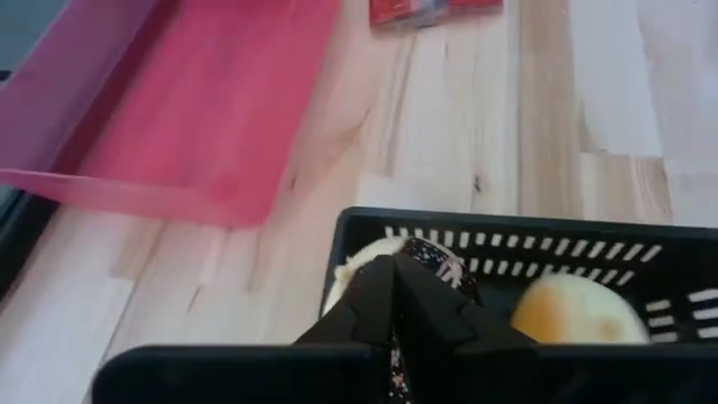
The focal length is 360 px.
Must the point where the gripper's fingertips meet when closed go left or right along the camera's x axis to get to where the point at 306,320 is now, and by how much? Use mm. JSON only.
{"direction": "left", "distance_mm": 41}

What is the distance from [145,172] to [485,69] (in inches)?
10.47

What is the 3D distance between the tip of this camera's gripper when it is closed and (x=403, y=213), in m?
0.06

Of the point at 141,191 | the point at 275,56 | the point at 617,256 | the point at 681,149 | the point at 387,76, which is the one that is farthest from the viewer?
the point at 275,56

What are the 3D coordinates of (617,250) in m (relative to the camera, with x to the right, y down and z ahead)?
(0.109, 0.019, 0.153)

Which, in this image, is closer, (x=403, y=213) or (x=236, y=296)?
(x=403, y=213)

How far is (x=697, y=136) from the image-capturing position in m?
0.21

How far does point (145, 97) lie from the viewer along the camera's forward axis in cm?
31.3

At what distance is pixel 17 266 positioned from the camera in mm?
252

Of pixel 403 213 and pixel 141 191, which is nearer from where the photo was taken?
pixel 403 213

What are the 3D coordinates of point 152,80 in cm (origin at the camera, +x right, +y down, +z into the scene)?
(-18.7, -11.2, 32.1)

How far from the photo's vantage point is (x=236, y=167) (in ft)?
0.85

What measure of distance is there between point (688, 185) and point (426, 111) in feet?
0.52

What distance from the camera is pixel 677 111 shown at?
223 mm

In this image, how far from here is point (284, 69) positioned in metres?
0.30

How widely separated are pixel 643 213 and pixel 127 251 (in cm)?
31.9

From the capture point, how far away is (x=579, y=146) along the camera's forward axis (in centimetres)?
22.3

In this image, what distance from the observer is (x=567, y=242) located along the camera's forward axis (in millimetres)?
155

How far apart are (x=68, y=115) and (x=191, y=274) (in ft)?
0.55

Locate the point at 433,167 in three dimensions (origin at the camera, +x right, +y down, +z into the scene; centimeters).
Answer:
(4.6, -2.5, 23.4)

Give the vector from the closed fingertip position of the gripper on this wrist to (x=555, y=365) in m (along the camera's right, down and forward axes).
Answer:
(0.009, -0.004, -0.075)

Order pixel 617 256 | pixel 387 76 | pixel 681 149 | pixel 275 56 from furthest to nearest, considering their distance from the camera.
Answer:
pixel 275 56 > pixel 387 76 > pixel 681 149 > pixel 617 256

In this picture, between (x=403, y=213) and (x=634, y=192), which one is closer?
(x=403, y=213)

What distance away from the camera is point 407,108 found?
0.26 metres

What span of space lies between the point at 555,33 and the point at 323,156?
0.644 feet

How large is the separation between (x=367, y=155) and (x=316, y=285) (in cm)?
9.3

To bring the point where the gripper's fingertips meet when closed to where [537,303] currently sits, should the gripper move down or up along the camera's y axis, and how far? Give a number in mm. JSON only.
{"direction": "down", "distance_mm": 24}
